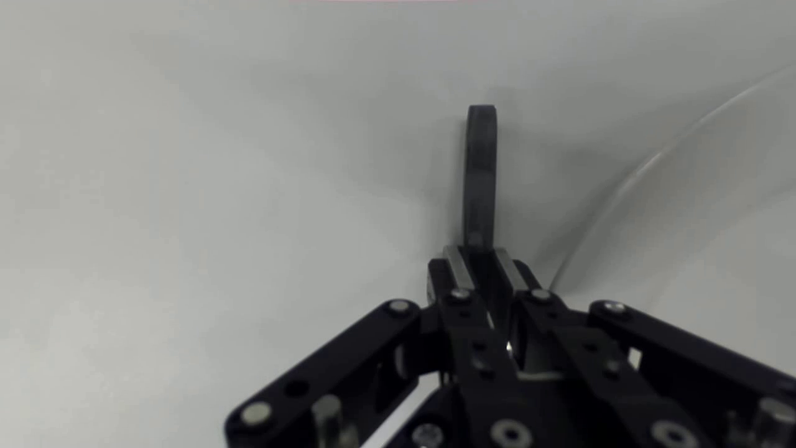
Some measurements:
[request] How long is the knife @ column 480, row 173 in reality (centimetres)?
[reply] 5.2cm.
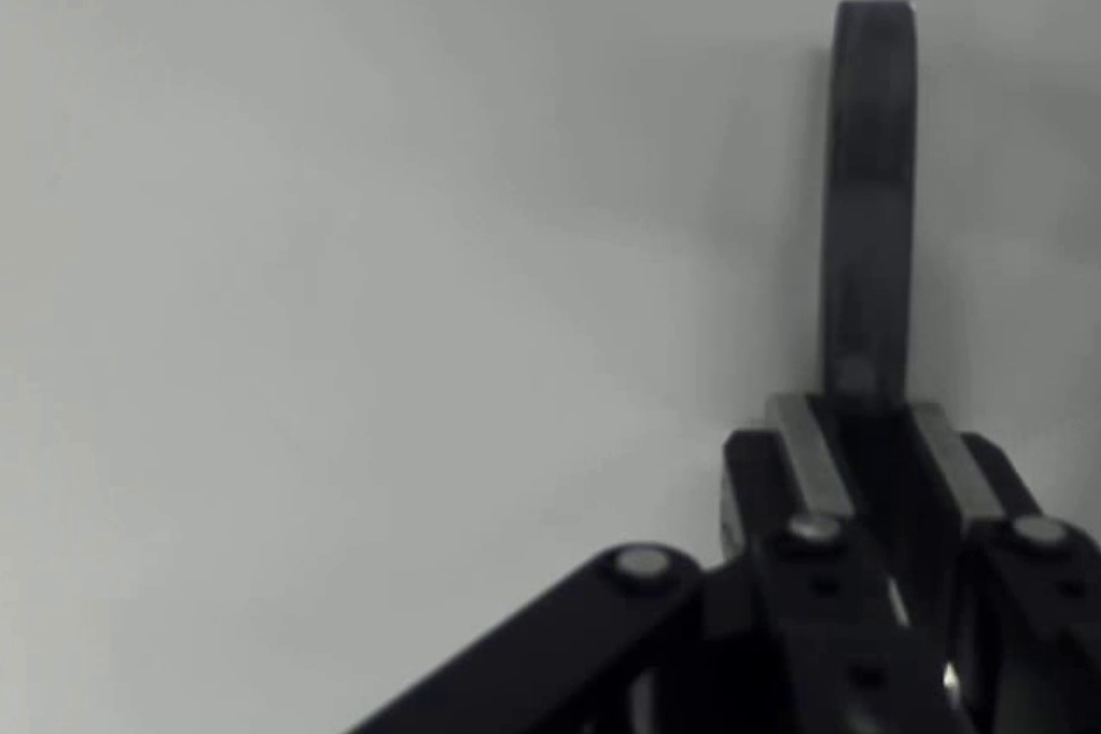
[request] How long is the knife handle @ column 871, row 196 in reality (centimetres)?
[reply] 5.3cm.
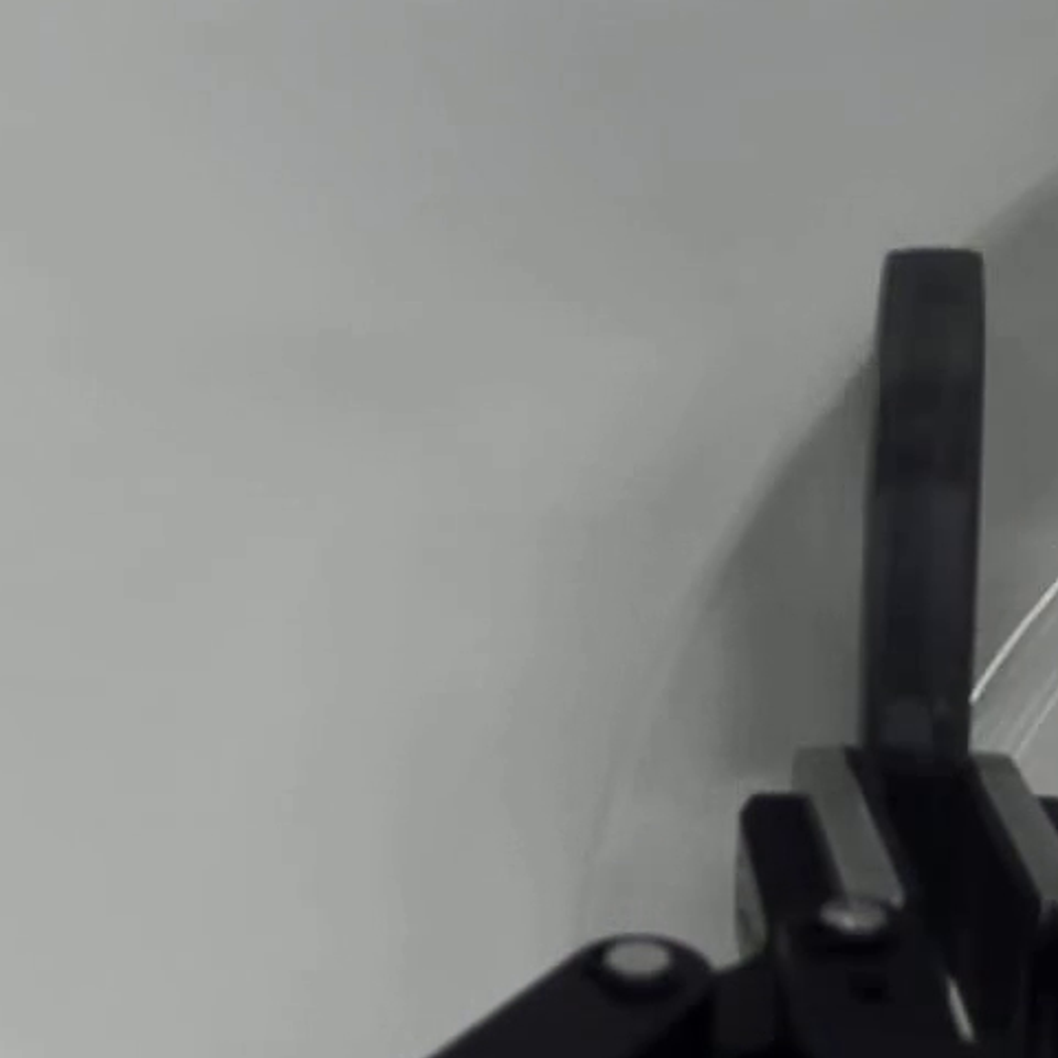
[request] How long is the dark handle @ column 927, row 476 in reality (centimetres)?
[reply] 5.6cm.
